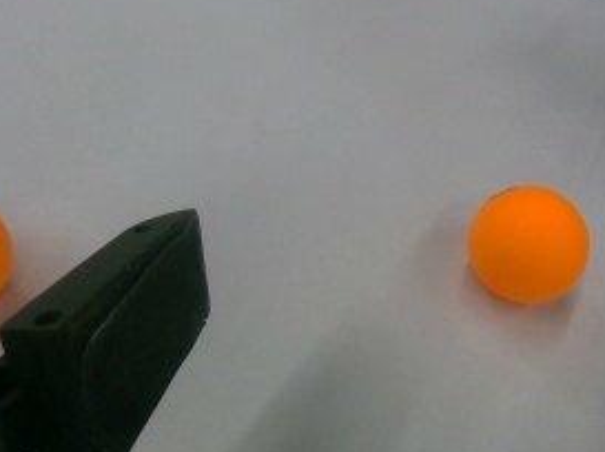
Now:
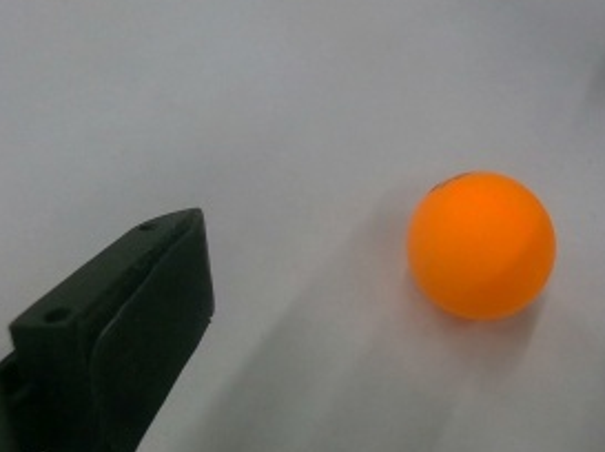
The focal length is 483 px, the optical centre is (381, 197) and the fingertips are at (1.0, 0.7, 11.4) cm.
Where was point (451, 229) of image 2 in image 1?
[508, 227]
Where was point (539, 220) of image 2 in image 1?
[576, 224]
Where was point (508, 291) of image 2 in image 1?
[553, 276]
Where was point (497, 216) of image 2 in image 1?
[544, 217]
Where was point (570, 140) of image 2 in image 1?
[594, 171]
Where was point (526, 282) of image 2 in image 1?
[567, 270]
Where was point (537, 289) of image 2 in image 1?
[575, 278]
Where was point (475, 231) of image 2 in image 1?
[527, 229]
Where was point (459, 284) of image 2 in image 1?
[514, 270]
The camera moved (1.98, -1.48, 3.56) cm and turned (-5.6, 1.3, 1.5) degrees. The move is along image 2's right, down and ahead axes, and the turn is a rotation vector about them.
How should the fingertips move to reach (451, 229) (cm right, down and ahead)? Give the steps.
Match in image 1: (508, 227)
Lens distortion: small
Without the rotation = (508, 227) rotated by (5.6, -1.3, -1.5) degrees = (496, 177)
Parallax in y = 177 - 229 = -52 px
Pixels from centre = 177 - 197 = -20 px
Depth = (focal length * move down - pixels from centre * move ahead) / parallax = (483 * (-1.48) - (-20) * 3.56) / (-52) = (-714.84 - (-71.2)) / (-52) = -643.64 / (-52) = 12.4 cm
Right of the camera = (x - centre x) * depth / focal length = (451 - 381) * 12.4 / 483 = 1.8 cm
Down from the camera = (y - centre y) * depth / focal length = (229 - 197) * 12.4 / 483 = 0.8 cm
From the fingertips = (right, down, depth) - fingertips = (1.8, 0.8, 12.4) - (1.0, 0.7, 11.4) = (0.8, 0.1, 1.0) cm
Between the fingers? maybe
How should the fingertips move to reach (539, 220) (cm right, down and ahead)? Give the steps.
Match in image 1: (576, 224)
Lens distortion: small
Without the rotation = (576, 224) rotated by (5.6, -1.3, -1.5) degrees = (563, 172)
Parallax in y = 172 - 220 = -48 px
Pixels from centre = 172 - 197 = -25 px
Depth = (focal length * move down - pixels from centre * move ahead) / parallax = (483 * (-1.48) - (-25) * 3.56) / (-48) = (-714.84 - (-89)) / (-48) = -625.84 / (-48) = 13.0 cm
Right of the camera = (x - centre x) * depth / focal length = (539 - 381) * 13.0 / 483 = 4.3 cm
Down from the camera = (y - centre y) * depth / focal length = (220 - 197) * 13.0 / 483 = 0.6 cm
From the fingertips = (right, down, depth) - fingertips = (4.3, 0.6, 13.0) - (1.0, 0.7, 11.4) = (3.3, -0.1, 1.6) cm
Between the fingers? no
